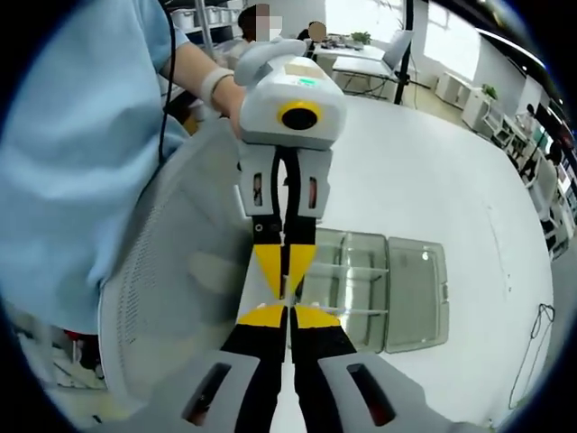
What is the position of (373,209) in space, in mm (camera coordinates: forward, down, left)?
(320, -20, -152)

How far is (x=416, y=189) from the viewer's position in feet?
1.11

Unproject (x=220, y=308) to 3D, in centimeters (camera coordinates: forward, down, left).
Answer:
(27.2, 14.0, 11.1)

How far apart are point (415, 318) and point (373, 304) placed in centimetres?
6.8

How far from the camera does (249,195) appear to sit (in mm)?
143

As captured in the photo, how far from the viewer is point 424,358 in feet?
0.58

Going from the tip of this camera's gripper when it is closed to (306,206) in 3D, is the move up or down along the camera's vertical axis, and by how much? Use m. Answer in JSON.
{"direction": "up", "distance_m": 0.074}

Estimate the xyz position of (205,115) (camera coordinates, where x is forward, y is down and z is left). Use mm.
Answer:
(1643, -1100, 878)

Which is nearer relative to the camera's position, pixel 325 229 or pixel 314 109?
pixel 314 109

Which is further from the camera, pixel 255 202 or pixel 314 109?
pixel 255 202

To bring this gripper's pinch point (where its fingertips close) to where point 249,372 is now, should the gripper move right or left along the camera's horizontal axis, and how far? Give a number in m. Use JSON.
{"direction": "left", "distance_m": 0.017}

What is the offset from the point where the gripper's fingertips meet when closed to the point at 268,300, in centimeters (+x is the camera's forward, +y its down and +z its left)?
(12.8, 5.1, 3.4)

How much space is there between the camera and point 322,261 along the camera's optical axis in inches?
10.99

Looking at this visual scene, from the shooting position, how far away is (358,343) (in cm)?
20.9

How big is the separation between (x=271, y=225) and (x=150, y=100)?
0.21 meters

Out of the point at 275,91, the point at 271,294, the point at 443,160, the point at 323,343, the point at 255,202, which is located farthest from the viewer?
the point at 443,160

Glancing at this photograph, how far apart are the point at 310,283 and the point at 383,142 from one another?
39.8cm

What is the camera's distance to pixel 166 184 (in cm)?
21.0

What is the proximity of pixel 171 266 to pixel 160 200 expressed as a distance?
0.09 metres

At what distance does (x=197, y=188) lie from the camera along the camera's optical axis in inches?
10.35

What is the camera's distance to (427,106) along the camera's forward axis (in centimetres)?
209.1

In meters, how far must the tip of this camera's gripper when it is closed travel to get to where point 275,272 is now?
0.03

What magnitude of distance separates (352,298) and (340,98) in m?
0.24

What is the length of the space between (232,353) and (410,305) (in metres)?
0.25

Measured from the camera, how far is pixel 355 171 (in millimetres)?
371

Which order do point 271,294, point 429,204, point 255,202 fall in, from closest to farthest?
point 255,202
point 271,294
point 429,204

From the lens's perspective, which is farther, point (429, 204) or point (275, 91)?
point (429, 204)
